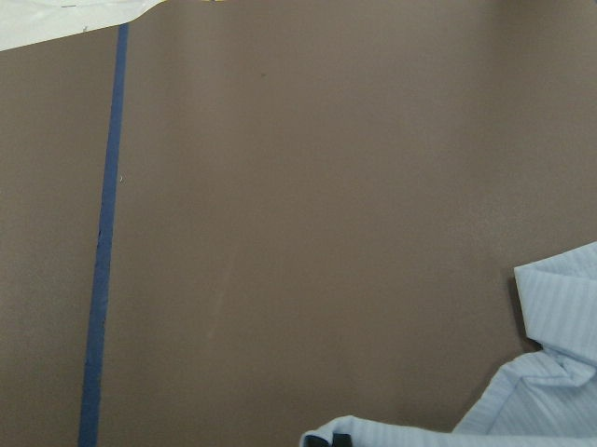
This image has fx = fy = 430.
Estimate how far from the lens the point at column 149, row 203 is. (in centimetres) Approximately 29.3 cm.
What's the straight distance from the point at column 486, row 256 over to the point at column 149, row 203 (centimetres)? Approximately 21.5 cm.
How far does the point at column 395, row 36 lie from the point of view of this shot (centimetres)? Approximately 35.3 cm.
Figure out whether the point at column 56, row 245 or the point at column 409, row 362 is nearer the camera. The point at column 409, row 362.
What's the z-distance of the point at column 486, row 256 from the camera (centimetres)? Approximately 24.4 cm.
Range to the point at column 205, row 20 (centimetres)? Approximately 39.6 cm.
